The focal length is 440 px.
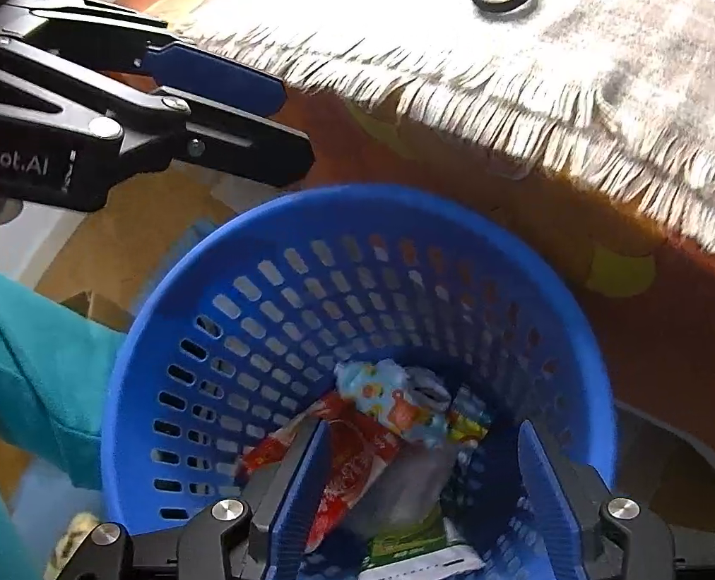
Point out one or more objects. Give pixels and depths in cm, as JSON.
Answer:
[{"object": "red packet", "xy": [357, 459], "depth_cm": 33.1}, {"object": "blue perforated basket", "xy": [264, 298], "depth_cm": 28.4}]

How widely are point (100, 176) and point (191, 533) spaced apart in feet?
0.242

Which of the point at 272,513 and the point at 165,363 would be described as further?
the point at 165,363

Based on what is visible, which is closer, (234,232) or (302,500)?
(302,500)

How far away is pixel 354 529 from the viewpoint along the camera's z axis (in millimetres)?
310

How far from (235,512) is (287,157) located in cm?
9.9

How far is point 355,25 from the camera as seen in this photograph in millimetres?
212

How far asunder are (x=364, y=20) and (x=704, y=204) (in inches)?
7.73

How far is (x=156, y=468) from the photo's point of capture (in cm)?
22.6

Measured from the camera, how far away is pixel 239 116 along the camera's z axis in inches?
4.59

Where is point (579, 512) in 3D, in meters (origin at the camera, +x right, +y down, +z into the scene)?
(0.041, 0.043, 0.067)

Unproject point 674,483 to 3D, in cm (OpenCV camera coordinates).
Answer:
(29.4, 18.4, 30.0)

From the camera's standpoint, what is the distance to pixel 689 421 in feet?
0.611

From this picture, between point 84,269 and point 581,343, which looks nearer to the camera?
point 581,343

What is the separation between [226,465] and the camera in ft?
0.953

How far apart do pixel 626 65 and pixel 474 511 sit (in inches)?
12.78

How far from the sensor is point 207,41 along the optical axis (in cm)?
26.7

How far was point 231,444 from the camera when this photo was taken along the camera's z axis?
30.2 cm
